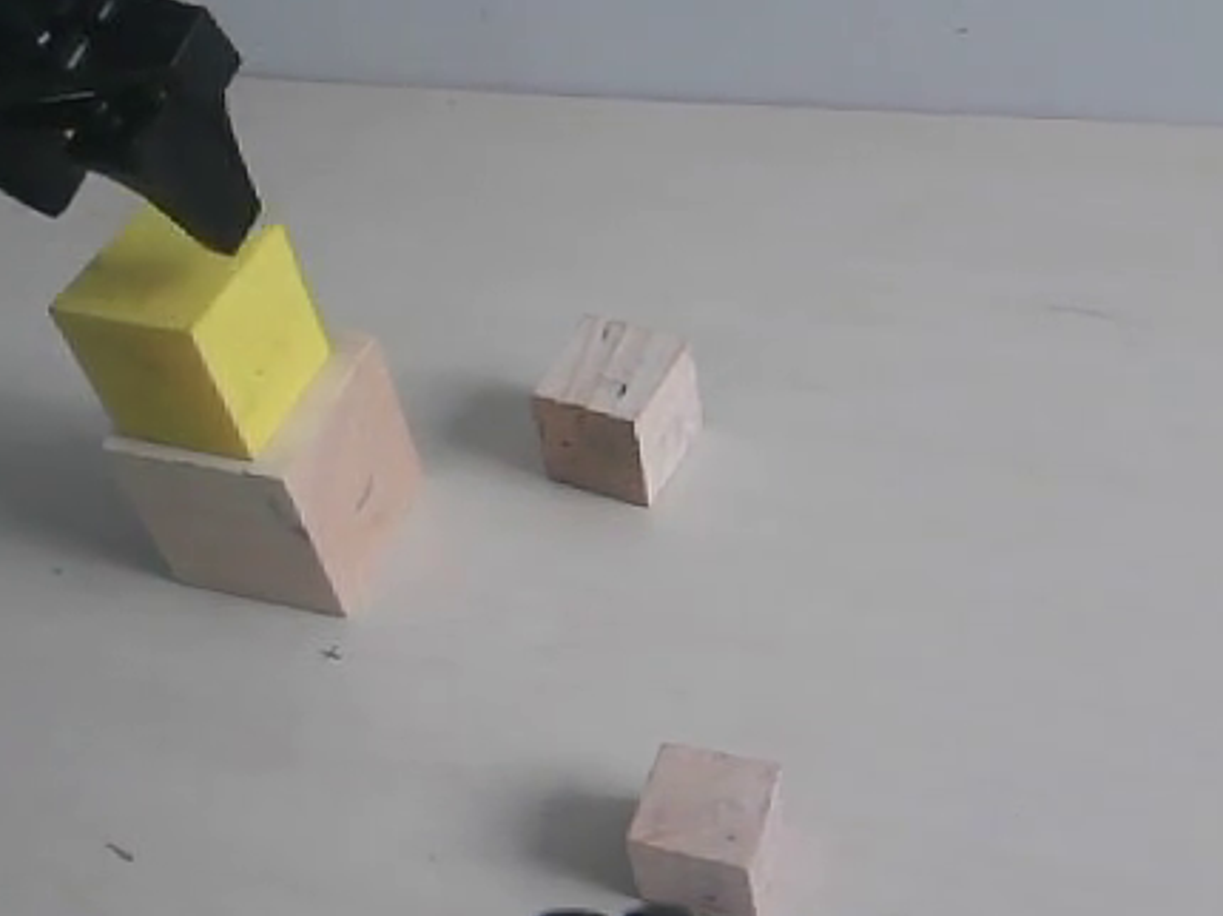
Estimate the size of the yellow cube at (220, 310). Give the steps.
Actual span ≈ 9.3 cm
Edge pixels: (111, 420), (288, 243)
Span in the image = sqrt((288 - 111)^2 + (420 - 243)^2) = 250 px
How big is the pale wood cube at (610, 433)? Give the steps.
Actual span ≈ 6.7 cm
Edge pixels: (593, 491), (643, 331)
Span in the image = sqrt((643 - 593)^2 + (491 - 331)^2) = 168 px
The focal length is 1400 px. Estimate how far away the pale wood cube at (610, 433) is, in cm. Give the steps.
Distance from the camera = focal length * actual span / span in the image = 1400 * 6.7 / 168 = 55.8 cm
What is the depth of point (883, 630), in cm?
51.5
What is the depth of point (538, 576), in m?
0.56
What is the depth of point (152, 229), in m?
0.50
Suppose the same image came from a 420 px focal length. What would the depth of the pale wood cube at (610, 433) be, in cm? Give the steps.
Distance from the camera = focal length * actual span / span in the image = 420 * 6.7 / 168 = 16.8 cm
